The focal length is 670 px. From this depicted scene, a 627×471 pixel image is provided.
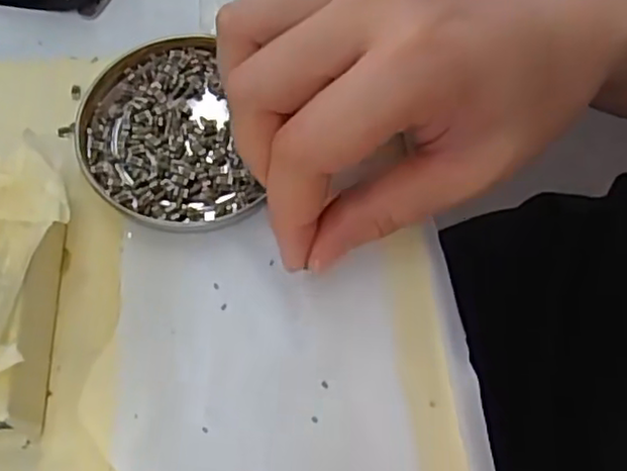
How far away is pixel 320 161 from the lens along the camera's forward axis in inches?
7.10

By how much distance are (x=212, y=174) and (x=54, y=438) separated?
0.314 ft

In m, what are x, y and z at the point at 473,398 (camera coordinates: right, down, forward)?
(0.047, 0.048, 0.216)

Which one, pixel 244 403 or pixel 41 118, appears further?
pixel 41 118

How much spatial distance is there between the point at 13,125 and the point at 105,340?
92 mm

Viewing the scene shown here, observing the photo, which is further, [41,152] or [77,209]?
[77,209]

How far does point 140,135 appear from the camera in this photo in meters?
0.233

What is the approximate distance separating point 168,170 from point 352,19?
0.085m

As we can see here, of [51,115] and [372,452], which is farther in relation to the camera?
[51,115]

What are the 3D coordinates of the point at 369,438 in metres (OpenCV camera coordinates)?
(0.015, 0.058, 0.207)

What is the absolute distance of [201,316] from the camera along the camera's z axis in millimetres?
215

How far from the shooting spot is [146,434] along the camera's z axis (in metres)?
0.199

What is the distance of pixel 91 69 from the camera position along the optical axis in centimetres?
24.8

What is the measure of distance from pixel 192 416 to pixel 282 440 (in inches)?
1.08

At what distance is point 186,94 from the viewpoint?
24.3cm

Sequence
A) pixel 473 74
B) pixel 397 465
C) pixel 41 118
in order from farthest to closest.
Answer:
pixel 41 118 → pixel 397 465 → pixel 473 74

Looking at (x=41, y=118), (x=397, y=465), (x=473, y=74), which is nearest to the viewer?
(x=473, y=74)

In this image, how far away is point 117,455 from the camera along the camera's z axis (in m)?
0.196

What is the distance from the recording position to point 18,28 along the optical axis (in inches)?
10.04

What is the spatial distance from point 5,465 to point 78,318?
46 millimetres

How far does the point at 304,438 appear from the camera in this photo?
0.205 m

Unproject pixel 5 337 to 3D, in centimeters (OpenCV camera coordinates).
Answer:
(-8.2, 2.7, 17.3)

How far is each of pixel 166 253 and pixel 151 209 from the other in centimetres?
1.6
